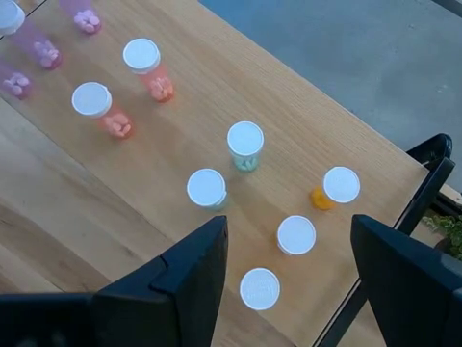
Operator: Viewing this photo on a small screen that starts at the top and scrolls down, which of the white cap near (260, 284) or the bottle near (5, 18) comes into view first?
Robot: The bottle.
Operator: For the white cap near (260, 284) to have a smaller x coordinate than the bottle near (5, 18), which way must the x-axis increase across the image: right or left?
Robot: Left.
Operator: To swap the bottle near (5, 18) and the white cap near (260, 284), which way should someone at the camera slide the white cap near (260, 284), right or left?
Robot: Left.
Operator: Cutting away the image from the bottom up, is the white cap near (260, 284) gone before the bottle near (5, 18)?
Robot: Yes.
